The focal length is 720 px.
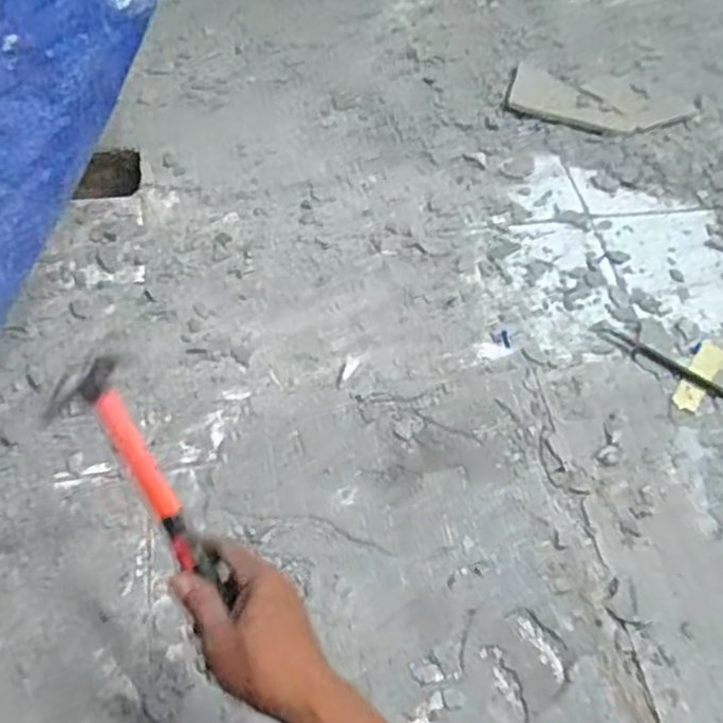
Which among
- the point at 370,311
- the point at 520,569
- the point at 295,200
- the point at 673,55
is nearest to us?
the point at 520,569

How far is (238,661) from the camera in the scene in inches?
17.89

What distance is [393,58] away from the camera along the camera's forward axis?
1174 mm

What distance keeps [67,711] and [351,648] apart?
249 mm

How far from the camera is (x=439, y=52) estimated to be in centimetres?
119.5

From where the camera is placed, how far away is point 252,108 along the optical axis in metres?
1.074

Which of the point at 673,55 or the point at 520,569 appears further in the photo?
the point at 673,55

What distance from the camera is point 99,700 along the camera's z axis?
24.59 inches

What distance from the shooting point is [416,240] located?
3.098ft

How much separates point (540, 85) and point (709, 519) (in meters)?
0.727

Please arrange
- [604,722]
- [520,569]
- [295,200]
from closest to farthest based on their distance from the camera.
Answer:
[604,722]
[520,569]
[295,200]

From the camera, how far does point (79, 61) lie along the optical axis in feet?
2.400

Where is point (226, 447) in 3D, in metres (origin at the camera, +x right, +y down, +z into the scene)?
(-0.143, 0.091, 0.766)

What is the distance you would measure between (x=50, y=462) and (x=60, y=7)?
0.453 m

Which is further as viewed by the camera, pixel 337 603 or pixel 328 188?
pixel 328 188

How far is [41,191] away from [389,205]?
0.447m

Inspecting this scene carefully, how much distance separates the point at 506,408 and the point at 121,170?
25.90 inches

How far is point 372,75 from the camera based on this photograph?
3.759 ft

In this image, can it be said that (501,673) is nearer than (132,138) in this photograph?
Yes

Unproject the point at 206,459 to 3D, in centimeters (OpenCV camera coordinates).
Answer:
(-16.2, 10.2, 75.6)

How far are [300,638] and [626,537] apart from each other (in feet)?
1.322

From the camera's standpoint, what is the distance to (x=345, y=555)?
0.706 m

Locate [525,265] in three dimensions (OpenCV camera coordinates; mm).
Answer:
(214, -125, 943)
